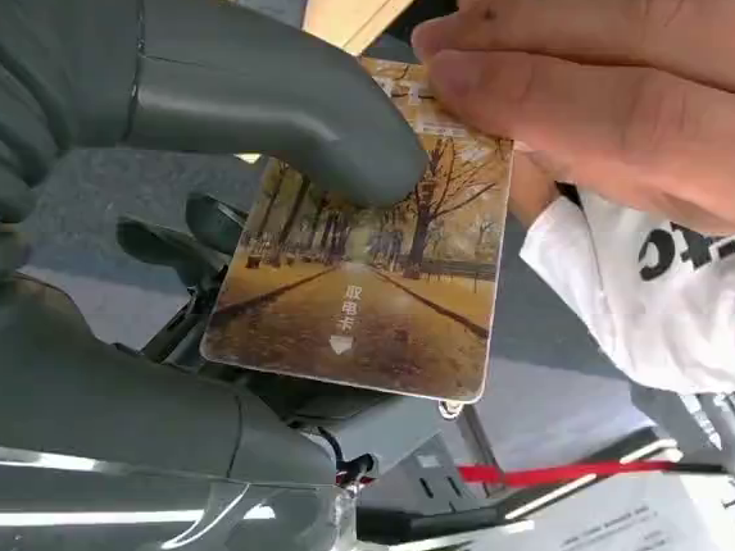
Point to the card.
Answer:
(363, 279)

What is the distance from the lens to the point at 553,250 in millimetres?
790

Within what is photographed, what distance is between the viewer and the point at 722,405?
1540mm

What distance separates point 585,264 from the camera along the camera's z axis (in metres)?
0.761

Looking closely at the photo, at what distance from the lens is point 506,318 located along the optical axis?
289.8 centimetres

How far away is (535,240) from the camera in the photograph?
0.811 m
